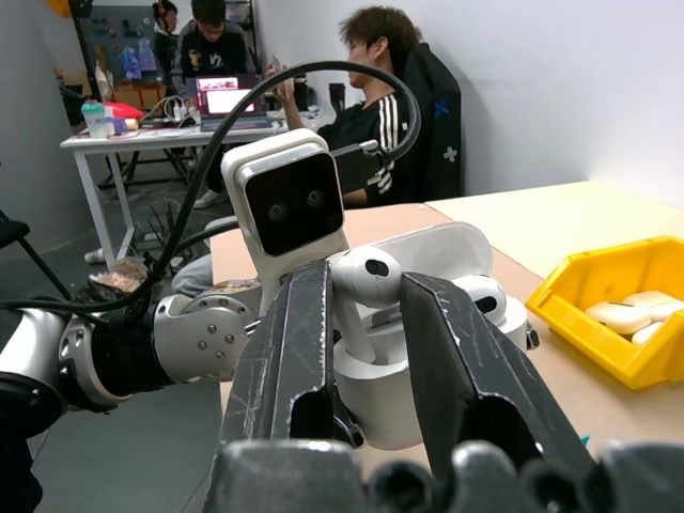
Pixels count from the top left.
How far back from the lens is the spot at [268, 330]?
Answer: 69 millimeters
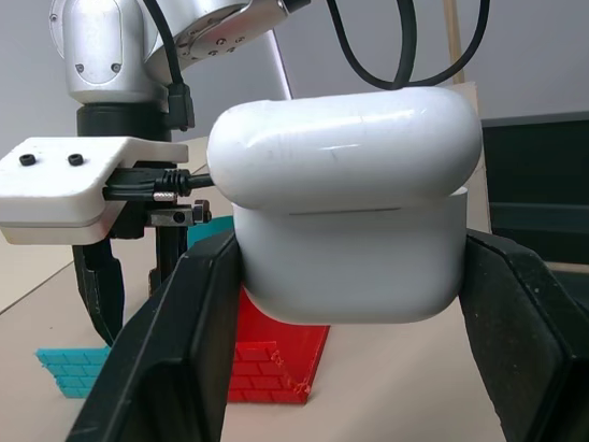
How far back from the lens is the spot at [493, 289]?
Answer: 76 millimeters
